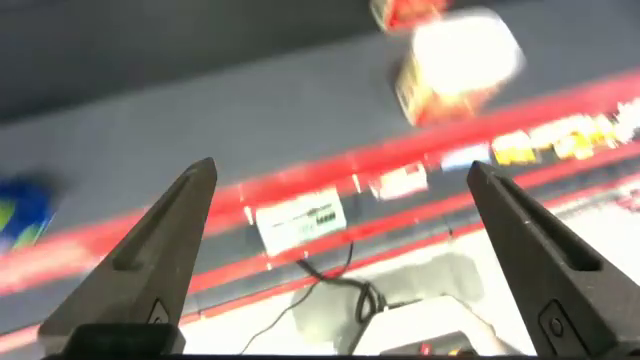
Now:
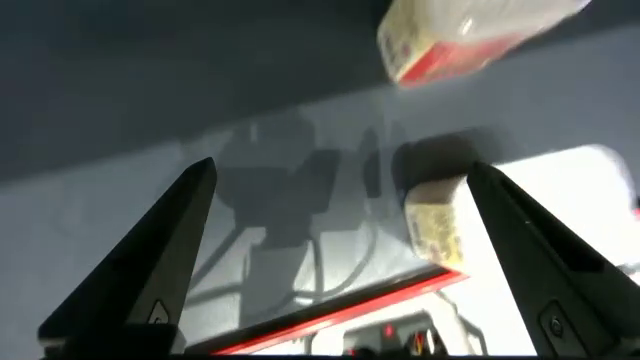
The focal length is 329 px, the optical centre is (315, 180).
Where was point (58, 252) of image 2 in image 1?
[188, 111]
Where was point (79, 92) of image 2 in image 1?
[204, 35]
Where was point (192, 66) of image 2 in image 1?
[266, 21]
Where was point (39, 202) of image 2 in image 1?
[180, 86]
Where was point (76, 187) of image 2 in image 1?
[200, 79]
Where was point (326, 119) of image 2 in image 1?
[344, 44]
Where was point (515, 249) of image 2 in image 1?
on the gripper
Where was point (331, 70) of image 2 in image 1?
[346, 20]
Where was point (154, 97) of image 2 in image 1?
[245, 36]
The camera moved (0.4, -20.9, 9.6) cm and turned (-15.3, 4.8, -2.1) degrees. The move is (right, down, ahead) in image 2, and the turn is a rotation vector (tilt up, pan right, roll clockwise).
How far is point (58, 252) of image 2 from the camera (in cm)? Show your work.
In image 1: (188, 111)
Lens distortion: small
With the camera's turn undone = (188, 111) rotated by (15.3, -4.8, 2.1) degrees = (144, 0)
Parallax in y = 0 − 252 = -252 px
Pixels from centre = 0 − 180 = -180 px
Depth = (focal length × move down − pixels from centre × move ahead) / parallax = (329 × (-20.9) − (-180) × 9.6) / (-252) = (-6876.1 − (-1728)) / (-252) = -5148.1 / (-252) = 20.4 cm
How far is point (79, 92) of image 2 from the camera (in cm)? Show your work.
In image 1: (204, 35)
Lens distortion: small
With the camera's turn undone = (204, 35) rotated by (15.3, -4.8, 2.1) degrees = (157, -102)
Parallax in y = -102 − 92 = -194 px
Pixels from centre = -102 − 180 = -282 px
Depth = (focal length × move down − pixels from centre × move ahead) / parallax = (329 × (-20.9) − (-282) × 9.6) / (-194) = (-6876.1 − (-2707.2)) / (-194) = -4168.9 / (-194) = 21.5 cm
